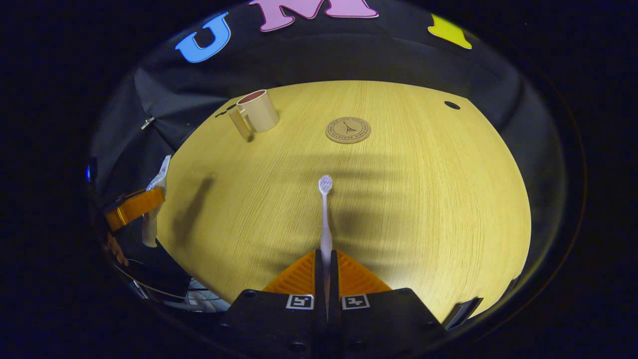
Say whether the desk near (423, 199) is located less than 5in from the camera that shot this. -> Nope
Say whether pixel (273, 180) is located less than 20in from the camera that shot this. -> Yep
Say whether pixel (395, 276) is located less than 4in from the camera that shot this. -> Nope
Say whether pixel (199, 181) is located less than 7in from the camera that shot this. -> Nope
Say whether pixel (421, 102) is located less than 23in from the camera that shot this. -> Yep
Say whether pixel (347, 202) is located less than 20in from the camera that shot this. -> Yep
